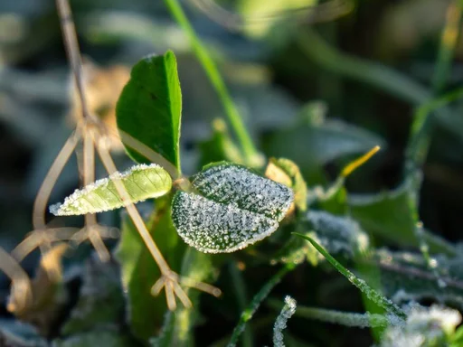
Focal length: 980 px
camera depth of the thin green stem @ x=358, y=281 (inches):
5.1
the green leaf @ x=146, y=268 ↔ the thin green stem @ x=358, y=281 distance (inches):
1.5
